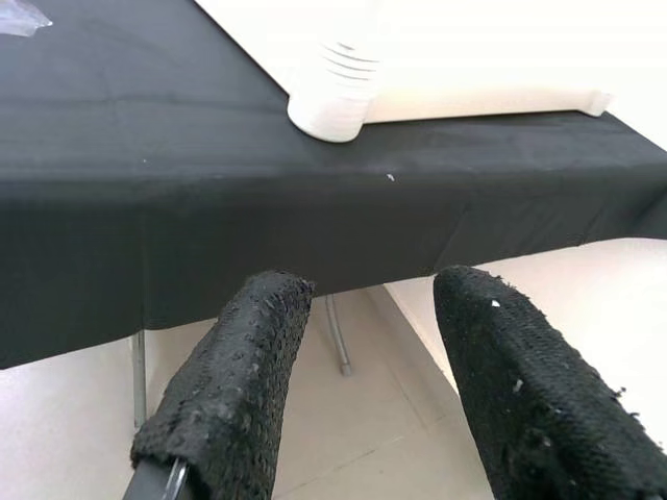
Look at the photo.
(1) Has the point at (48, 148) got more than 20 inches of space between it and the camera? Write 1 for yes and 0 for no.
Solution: 0
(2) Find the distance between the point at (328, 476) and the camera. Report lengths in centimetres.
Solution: 83 centimetres
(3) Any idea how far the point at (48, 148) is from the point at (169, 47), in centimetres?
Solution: 16 centimetres
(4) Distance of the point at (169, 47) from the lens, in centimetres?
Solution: 33 centimetres
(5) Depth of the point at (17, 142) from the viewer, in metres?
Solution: 0.21 metres
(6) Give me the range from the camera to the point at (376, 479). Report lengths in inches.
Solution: 34 inches
